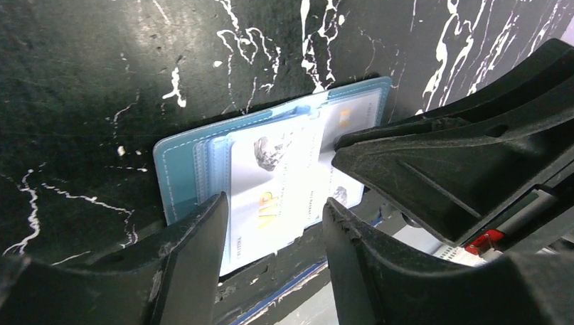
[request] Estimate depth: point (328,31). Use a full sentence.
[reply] The camera is separated from point (328,31) by 15.5 cm.
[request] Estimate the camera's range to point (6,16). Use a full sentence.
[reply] From the lens, point (6,16) is about 7.7 cm away.
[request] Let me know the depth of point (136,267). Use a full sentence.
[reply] From where the picture was taken, point (136,267) is about 6.2 cm away.
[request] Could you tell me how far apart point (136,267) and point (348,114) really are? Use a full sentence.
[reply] The segment joining point (136,267) and point (348,114) has a length of 16.0 cm.
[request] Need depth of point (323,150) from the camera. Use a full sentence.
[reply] The distance from the camera to point (323,150) is 19.3 cm.
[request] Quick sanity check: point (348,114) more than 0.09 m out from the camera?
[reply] Yes.
